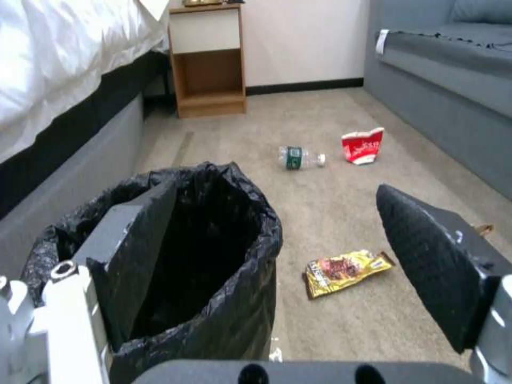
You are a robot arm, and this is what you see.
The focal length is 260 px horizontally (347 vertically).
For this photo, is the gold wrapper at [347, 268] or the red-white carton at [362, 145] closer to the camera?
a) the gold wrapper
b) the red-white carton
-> a
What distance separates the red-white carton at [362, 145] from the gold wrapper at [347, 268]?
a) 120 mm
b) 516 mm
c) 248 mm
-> b
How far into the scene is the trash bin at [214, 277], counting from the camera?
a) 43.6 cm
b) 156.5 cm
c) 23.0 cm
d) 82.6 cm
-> a
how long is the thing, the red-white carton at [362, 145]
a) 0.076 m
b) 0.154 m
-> b
